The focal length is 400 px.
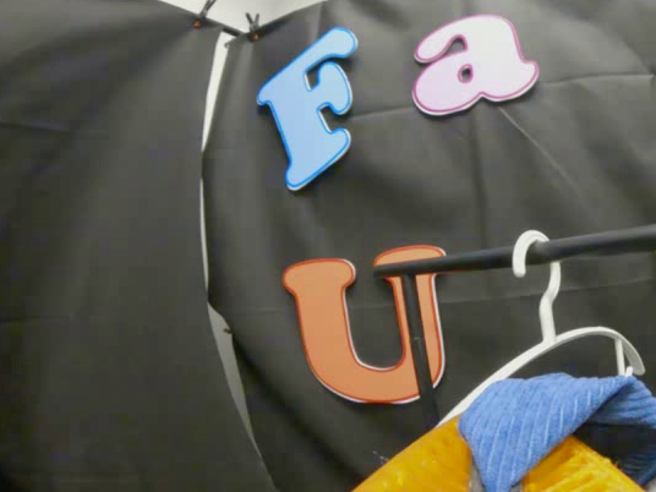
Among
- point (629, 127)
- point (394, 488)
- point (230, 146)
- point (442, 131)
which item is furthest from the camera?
point (230, 146)

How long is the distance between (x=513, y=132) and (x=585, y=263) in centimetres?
23.9

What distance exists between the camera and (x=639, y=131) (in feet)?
1.282

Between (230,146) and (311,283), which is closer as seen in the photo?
(311,283)

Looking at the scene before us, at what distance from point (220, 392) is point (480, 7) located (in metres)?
0.892

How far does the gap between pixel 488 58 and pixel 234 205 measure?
534mm

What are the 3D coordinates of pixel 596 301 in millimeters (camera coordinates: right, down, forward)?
(342, 89, 416)

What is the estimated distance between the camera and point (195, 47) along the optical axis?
771 millimetres

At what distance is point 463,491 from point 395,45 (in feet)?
2.359

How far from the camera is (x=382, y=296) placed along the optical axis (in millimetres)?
579

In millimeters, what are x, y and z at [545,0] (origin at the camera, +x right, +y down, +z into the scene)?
(323, -502, 485)

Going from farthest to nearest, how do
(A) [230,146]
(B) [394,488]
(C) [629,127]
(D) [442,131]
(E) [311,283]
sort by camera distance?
(A) [230,146]
(E) [311,283]
(D) [442,131]
(C) [629,127]
(B) [394,488]

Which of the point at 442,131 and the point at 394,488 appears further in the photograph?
the point at 442,131

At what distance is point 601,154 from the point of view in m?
0.421

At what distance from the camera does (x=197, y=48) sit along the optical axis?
777 mm

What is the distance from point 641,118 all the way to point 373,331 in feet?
1.777

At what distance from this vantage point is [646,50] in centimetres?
38.5

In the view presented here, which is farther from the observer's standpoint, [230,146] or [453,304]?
[230,146]

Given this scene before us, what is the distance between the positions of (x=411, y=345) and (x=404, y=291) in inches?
2.40

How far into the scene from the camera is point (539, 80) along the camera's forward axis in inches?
18.72

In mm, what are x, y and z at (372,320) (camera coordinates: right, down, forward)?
(63, 126, 584)

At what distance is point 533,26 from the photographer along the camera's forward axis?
0.489m

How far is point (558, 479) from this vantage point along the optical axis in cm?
7.4
